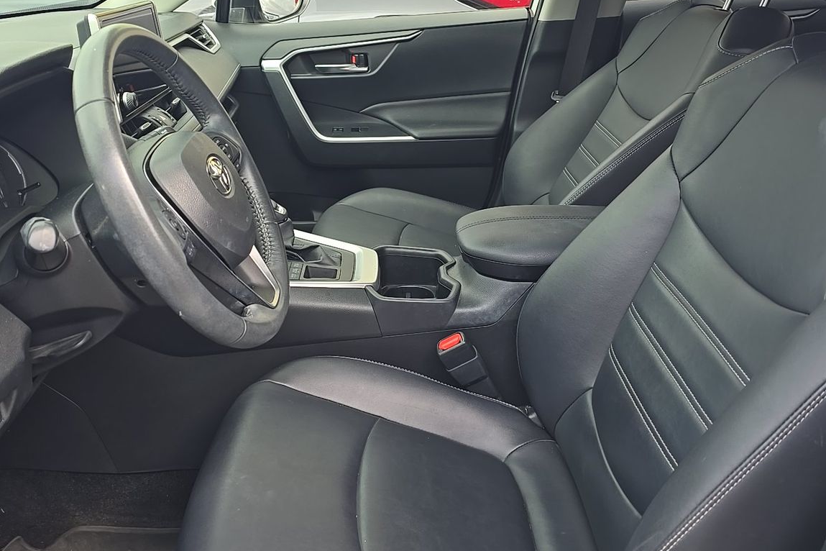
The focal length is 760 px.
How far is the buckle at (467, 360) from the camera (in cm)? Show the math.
Endpoints: (458, 331), (490, 397)
Actual size ≈ 11.2 cm
Size in pixels = √((490 − 458)² + (397 − 331)²) = 73 px
Distance from the camera = focal length × actual size / size in pixels = 760 × 11.2 / 73 = 116.6 cm
